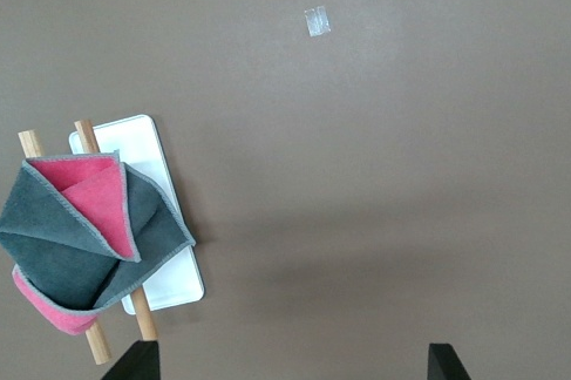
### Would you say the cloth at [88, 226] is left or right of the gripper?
Left

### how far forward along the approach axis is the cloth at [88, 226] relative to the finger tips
About 24.1 centimeters

